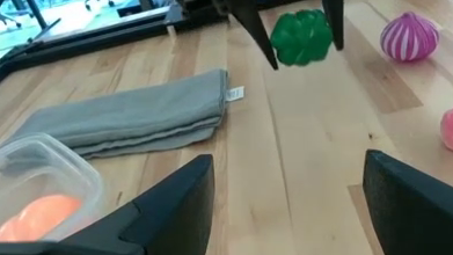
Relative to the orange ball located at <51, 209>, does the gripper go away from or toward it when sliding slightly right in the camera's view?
away from
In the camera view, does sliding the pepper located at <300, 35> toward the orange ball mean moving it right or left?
left
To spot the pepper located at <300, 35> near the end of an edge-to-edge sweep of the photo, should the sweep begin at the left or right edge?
left
